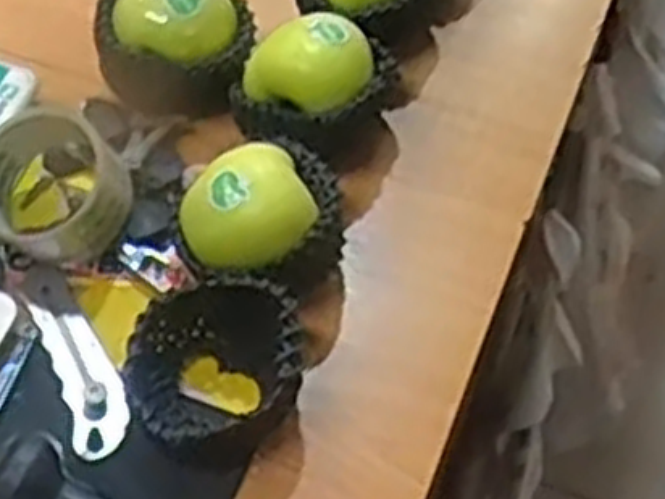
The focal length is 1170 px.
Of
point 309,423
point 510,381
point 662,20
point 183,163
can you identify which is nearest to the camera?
point 309,423

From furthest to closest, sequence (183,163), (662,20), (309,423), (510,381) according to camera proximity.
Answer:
(662,20) → (510,381) → (183,163) → (309,423)

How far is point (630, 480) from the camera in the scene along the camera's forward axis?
1635 mm

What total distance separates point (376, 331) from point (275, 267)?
0.285 ft

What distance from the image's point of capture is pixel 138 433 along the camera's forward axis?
2.044 feet

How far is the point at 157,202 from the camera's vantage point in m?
0.725

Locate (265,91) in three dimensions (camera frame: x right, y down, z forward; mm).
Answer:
(-42, -98, 722)

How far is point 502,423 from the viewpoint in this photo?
101.0cm

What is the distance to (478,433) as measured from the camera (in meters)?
1.025

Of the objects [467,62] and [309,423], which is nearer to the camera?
[309,423]

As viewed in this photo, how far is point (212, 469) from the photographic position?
0.632 meters

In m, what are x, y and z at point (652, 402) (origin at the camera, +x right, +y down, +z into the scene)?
(0.456, 0.219, 1.706)

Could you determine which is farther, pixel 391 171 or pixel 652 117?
pixel 652 117

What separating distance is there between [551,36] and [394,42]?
0.377ft

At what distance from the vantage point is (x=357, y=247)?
72.3 centimetres

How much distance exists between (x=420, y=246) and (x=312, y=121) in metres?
0.102

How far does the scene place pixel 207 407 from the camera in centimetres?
65.2

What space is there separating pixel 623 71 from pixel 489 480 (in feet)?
1.247

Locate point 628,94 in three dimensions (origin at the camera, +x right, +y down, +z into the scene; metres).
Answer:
(0.257, -0.135, 1.039)

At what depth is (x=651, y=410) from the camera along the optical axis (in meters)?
1.697

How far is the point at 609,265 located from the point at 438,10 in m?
0.353

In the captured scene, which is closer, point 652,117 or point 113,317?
point 113,317

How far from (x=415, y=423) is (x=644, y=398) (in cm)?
113.7
